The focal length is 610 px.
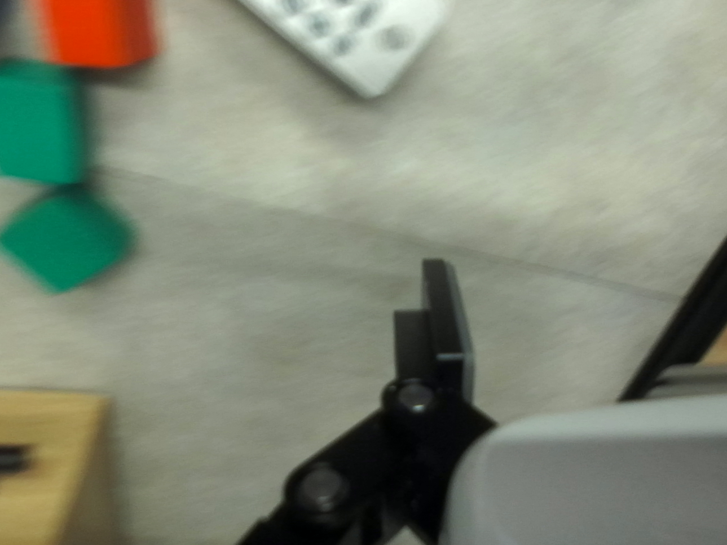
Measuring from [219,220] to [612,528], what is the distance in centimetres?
25.9

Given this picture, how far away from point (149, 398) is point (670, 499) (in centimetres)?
33.8

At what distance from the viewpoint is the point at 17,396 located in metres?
0.35

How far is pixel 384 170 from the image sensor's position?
11.39 inches

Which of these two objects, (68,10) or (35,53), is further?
(35,53)

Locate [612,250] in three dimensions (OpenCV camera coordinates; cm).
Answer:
(13.5, -1.2, 32.2)

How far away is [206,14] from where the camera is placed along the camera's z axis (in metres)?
0.25

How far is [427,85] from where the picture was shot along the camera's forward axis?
0.27m

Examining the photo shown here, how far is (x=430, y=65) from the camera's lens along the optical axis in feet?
0.86

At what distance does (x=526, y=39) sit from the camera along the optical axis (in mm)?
257

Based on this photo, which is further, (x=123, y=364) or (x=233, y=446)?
(x=233, y=446)

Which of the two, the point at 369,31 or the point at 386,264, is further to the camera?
the point at 386,264

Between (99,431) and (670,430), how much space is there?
13.37 inches

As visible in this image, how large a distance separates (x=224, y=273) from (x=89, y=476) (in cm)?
13.2

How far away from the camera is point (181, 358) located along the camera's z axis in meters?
0.35

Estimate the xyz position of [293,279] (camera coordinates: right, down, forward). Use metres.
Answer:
(-0.036, 0.004, 0.321)

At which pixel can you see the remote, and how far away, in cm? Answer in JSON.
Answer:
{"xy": [374, 66], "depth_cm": 23.4}

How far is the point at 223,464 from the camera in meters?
0.40
